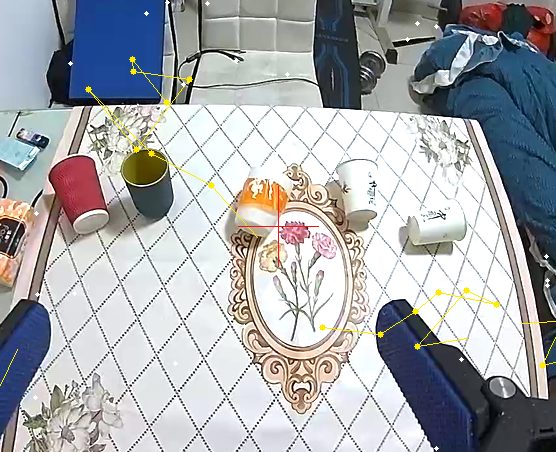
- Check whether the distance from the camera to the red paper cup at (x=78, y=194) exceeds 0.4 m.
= Yep
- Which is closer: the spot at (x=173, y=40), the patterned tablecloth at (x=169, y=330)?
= patterned tablecloth at (x=169, y=330)
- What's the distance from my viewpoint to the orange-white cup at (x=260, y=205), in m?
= 0.593
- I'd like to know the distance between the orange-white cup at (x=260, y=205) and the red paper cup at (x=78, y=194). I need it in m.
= 0.286
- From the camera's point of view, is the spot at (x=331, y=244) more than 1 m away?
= Nope
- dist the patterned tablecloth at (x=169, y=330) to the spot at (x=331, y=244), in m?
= 0.285
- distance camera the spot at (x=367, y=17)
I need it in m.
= 2.254
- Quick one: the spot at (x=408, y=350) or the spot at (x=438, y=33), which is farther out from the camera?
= spot at (x=438, y=33)
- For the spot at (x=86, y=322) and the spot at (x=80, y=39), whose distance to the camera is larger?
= spot at (x=80, y=39)
